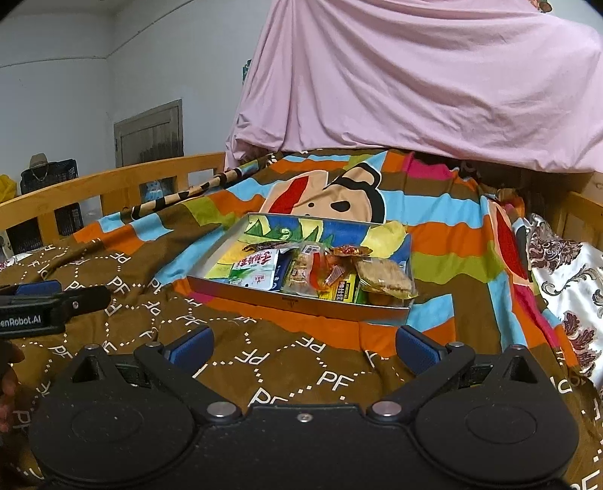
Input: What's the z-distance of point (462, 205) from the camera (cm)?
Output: 55.1 centimeters
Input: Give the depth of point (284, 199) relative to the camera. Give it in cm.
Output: 66.5 centimeters
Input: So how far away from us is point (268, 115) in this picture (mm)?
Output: 923 millimeters
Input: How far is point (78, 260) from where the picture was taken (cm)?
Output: 36.0 centimeters
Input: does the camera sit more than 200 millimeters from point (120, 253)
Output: Yep
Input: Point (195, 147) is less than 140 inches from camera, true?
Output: Yep
